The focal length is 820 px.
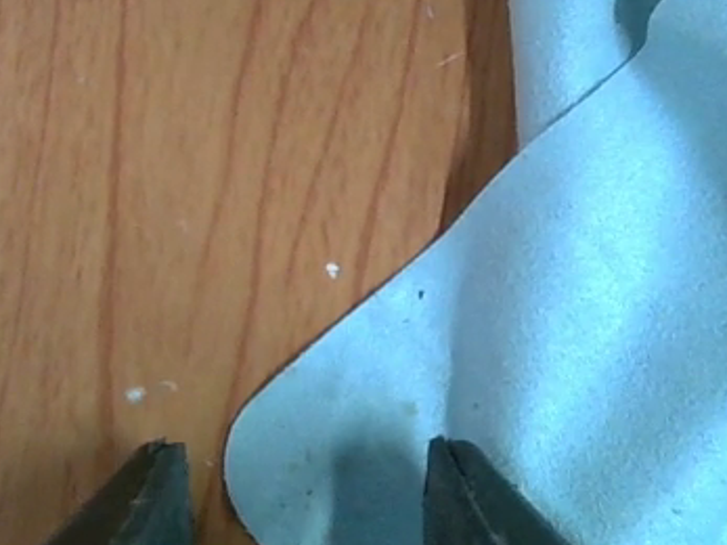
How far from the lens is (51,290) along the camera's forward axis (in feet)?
0.33

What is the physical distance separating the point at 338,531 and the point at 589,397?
0.111 ft

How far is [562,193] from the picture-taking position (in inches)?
4.00

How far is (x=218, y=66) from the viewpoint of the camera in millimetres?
106

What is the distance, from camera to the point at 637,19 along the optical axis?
0.361ft

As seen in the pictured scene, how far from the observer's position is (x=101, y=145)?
10.3 cm

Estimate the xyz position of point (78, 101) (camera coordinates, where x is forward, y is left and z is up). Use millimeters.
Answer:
(103, 37, 22)

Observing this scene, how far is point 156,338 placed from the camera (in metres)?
0.10

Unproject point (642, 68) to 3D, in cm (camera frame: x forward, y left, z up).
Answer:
(10.5, -3.5, 2.6)

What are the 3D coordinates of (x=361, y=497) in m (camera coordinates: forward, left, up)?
(0.101, 0.000, -0.027)

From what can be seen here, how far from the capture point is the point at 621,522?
0.325 feet

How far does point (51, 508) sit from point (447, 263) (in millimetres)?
57

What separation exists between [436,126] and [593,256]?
0.03m

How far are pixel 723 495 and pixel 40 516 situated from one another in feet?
0.26

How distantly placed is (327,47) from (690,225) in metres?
0.05

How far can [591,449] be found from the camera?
0.329ft

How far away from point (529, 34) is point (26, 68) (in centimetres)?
6.6

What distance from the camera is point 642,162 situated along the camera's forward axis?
0.10m
